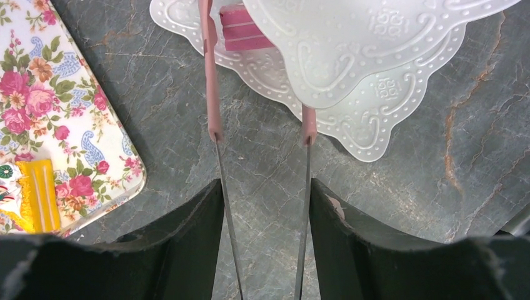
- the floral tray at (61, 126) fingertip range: 9.6 inches.
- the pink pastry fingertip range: 5.5 inches.
